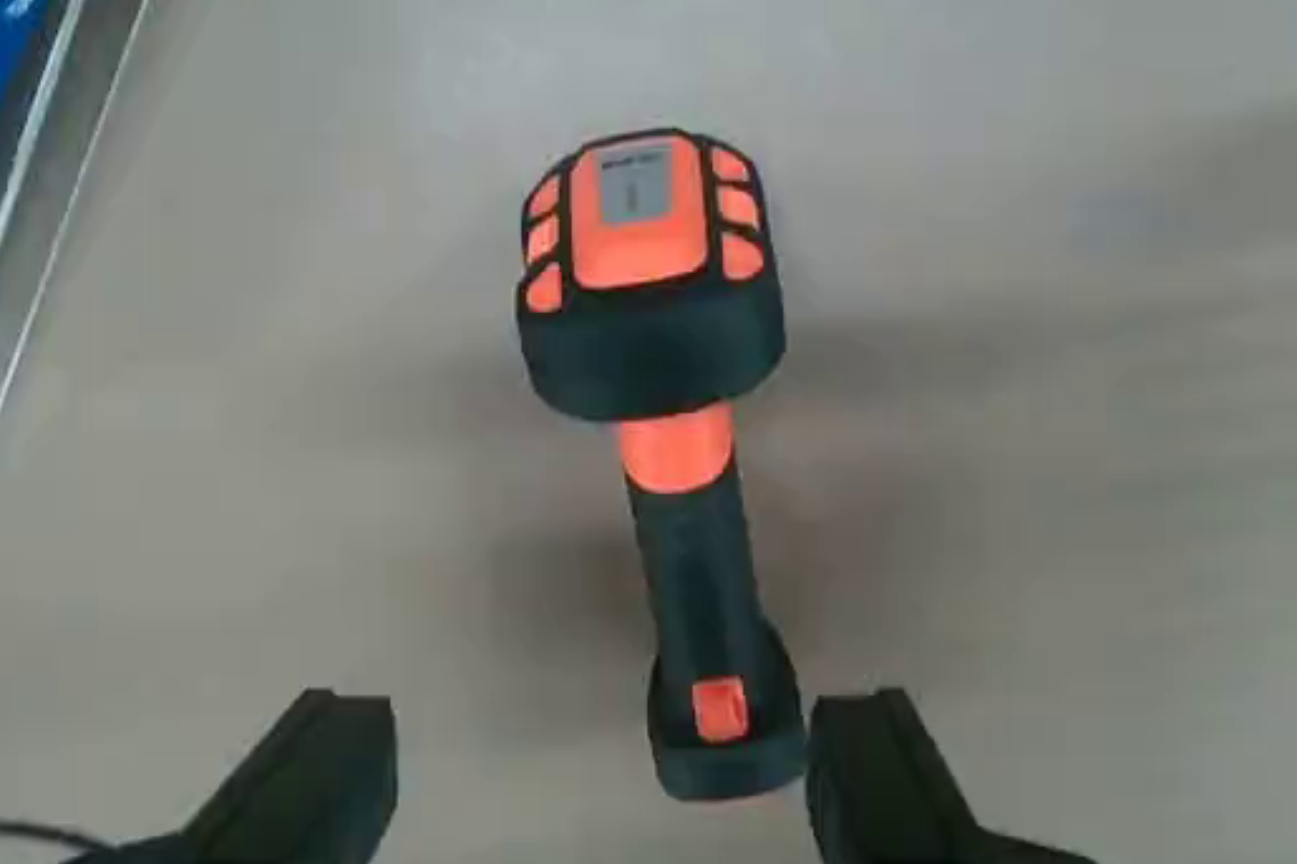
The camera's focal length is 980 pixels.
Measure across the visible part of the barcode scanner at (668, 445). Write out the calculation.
True span ≈ 20.1 cm
Opposite edges: (624, 134), (719, 800)
Apparent span = √((719 − 624)² + (800 − 134)²) = 673 px
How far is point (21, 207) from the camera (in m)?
0.31
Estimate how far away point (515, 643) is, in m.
0.35
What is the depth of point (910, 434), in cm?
33.4
